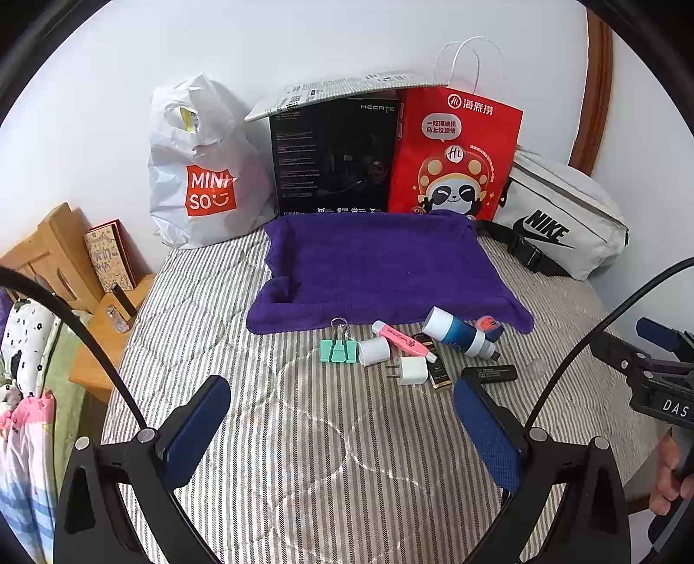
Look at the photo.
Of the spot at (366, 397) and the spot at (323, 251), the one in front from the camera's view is the spot at (366, 397).
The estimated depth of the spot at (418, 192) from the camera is 0.443 m.
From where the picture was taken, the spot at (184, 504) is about 0.176 m away.
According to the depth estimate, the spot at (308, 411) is 0.265 m from the camera.
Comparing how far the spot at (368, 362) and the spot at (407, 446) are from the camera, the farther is the spot at (368, 362).
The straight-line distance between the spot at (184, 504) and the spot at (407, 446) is 0.245 m.
